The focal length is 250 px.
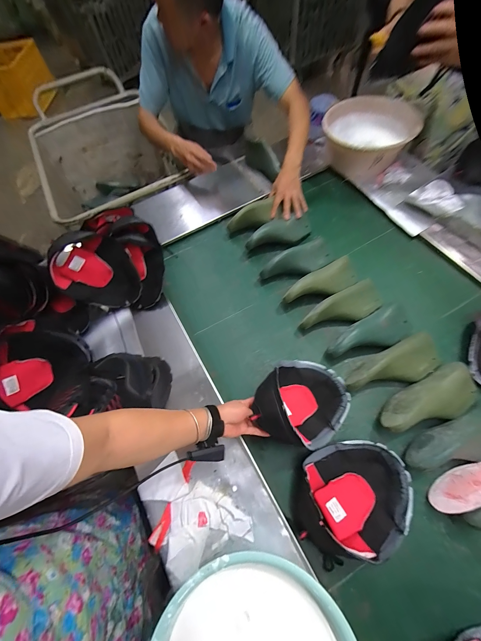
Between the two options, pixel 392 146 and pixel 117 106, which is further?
pixel 117 106

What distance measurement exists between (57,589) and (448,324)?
3.058ft

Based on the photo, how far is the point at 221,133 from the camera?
3.544ft

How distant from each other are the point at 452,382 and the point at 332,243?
524mm

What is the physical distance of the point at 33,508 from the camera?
0.507 metres

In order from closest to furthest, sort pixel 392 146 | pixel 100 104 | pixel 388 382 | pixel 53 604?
pixel 53 604 < pixel 388 382 < pixel 392 146 < pixel 100 104

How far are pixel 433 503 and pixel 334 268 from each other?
581 mm

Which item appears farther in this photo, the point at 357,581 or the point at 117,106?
the point at 117,106

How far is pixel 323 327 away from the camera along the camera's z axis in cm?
70.9

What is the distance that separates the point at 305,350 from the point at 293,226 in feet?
1.355

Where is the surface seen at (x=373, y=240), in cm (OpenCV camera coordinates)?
(44.0, -26.7, 82.3)

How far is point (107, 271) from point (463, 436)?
0.897 metres

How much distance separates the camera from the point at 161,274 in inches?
28.47

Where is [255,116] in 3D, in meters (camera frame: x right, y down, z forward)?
(0.061, -0.843, 1.023)

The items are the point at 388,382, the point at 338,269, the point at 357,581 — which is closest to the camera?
the point at 357,581

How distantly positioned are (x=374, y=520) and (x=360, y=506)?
0.029 m

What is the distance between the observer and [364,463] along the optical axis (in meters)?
0.539

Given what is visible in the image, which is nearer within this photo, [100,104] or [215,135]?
[215,135]

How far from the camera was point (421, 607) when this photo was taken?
44.9cm

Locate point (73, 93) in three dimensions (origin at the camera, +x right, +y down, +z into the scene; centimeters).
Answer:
(-93.3, -126.5, 138.4)

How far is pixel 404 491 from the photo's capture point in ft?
1.636

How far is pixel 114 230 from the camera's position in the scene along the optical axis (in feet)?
2.189

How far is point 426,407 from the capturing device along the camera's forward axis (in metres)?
0.519
